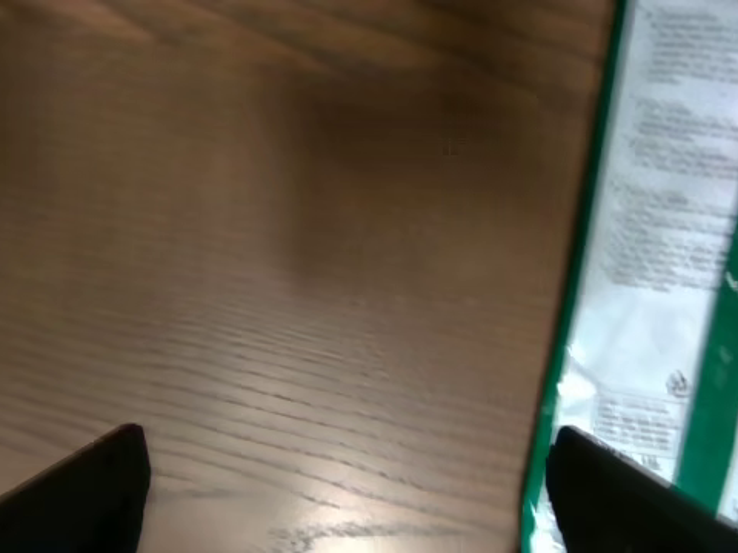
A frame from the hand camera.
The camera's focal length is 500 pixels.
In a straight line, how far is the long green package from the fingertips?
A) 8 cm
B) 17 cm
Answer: B
